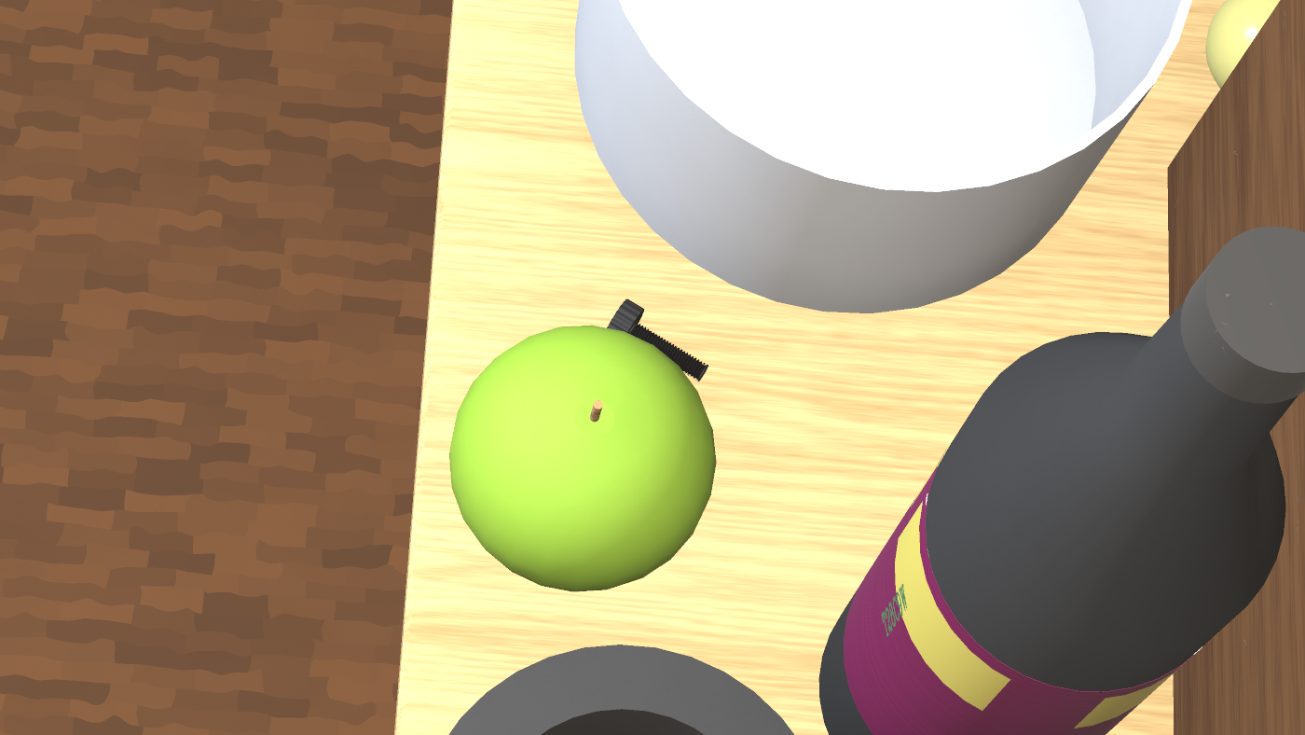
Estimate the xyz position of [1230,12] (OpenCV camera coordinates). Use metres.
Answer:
(0.176, -0.108, 0.887)

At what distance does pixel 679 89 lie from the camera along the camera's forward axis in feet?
2.575

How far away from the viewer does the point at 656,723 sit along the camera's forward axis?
0.781 meters

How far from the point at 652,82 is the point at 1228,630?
216mm

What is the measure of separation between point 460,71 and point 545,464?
0.162 m

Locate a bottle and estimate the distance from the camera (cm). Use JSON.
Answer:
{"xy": [1086, 521], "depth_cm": 62.4}

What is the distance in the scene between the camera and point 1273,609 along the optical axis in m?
0.755

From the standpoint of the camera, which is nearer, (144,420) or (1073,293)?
(1073,293)

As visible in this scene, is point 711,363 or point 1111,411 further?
point 711,363

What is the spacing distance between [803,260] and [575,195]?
0.259 feet

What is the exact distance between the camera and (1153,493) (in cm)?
61.1

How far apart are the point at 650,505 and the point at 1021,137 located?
0.632 feet

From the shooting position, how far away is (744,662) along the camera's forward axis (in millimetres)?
830

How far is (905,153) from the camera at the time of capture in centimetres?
88.8

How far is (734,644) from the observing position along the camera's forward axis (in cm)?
83.1

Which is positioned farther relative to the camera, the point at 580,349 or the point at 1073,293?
the point at 1073,293

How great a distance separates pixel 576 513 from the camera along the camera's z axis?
77.6 cm

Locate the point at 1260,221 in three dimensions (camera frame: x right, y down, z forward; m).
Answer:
(0.166, -0.040, 0.798)
